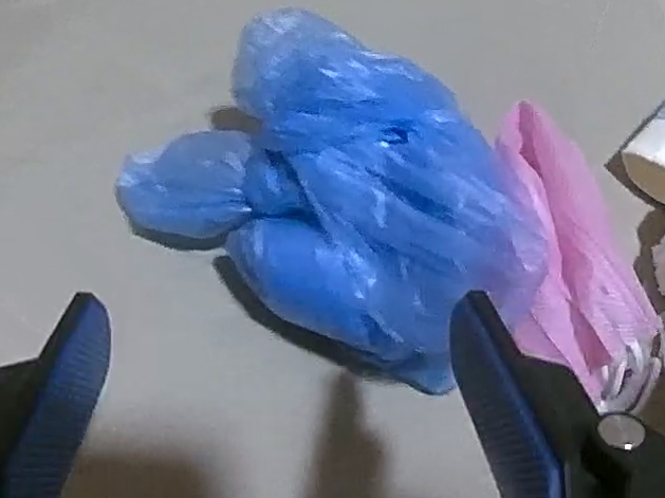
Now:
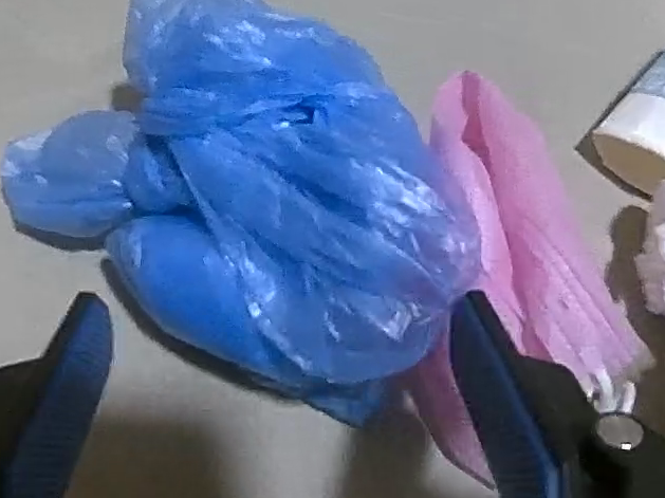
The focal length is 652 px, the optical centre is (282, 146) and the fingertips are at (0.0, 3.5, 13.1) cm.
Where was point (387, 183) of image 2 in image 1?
[469, 191]
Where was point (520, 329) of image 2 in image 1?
[569, 310]
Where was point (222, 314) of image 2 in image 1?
[331, 298]
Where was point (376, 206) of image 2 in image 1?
[460, 209]
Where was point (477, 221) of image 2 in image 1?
[541, 222]
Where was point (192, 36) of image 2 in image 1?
[309, 70]
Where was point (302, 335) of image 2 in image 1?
[397, 313]
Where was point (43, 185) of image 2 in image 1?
[163, 193]
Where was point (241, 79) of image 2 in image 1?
[350, 106]
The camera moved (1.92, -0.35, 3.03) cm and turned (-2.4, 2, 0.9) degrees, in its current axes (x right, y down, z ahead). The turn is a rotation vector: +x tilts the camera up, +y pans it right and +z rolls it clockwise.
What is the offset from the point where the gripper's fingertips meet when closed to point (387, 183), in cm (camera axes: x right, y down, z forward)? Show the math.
Match in image 1: (469, 191)
Lens distortion: too large to triangulate
Depth by eye ~ 12.2 cm
Right of the camera = (x - centre x) * depth / focal length = (387 - 282) * 12.2 / 652 = 2.0 cm
Down from the camera = (y - centre y) * depth / focal length = (183 - 146) * 12.2 / 652 = 0.7 cm
From the fingertips = (right, down, depth) - fingertips = (2.0, 0.7, 12.2) - (0.0, 3.5, 13.1) = (2.0, -2.8, -0.9) cm
Would closing now pinch that exact spot? no
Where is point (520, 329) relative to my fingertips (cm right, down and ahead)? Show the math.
Match in image 1: (569, 310)
Lens distortion: noticeable, but triangulation still works here
Without the rotation = (569, 310) rotated by (2.4, -2, -0.9) degrees = (542, 275)
Disparity in y = 275 - 329 = -54 px
Pixels from centre = 275 - 146 = 129 px
Depth = (focal length * move down - pixels from centre * move ahead) / disparity = (652 * (-0.35) - 129 * 3.03) / (-54) = (-228.2 - 390.87) / (-54) = -619.07 / (-54) = 11.5 cm
Right of the camera ~ 4.5 cm
Down from the camera ~ 3.5 cm
From the fingertips = (right, down, depth) - fingertips = (4.5, 3.5, 11.5) - (0.0, 3.5, 13.1) = (4.5, 0.0, -1.6) cm
Would closing now pinch that exact spot? maybe
